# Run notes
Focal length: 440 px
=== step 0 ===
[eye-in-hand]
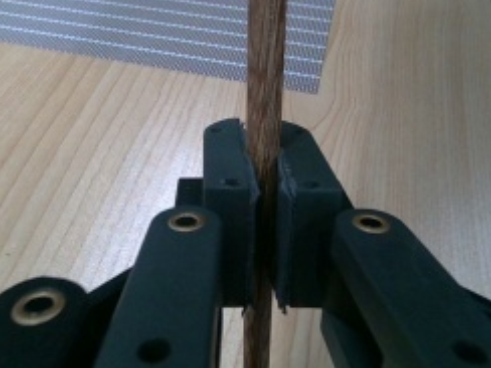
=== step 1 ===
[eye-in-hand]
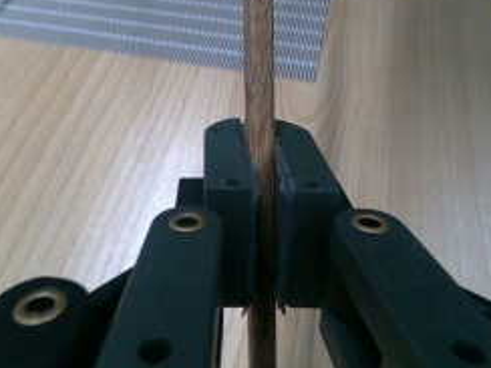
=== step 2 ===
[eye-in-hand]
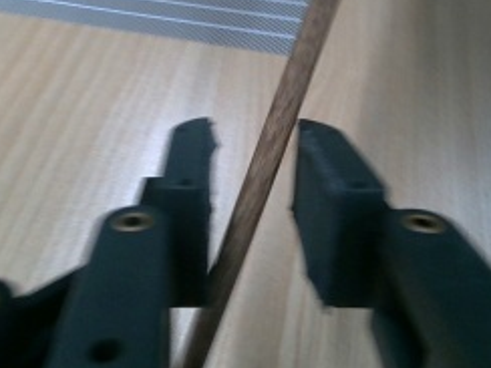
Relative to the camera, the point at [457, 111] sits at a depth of 187 millimetres.
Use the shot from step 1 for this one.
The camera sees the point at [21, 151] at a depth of 189 millimetres.
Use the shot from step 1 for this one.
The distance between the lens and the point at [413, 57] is 224 millimetres.
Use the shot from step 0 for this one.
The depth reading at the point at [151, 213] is 183 millimetres.
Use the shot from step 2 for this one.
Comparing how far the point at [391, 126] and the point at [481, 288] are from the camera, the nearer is the point at [481, 288].
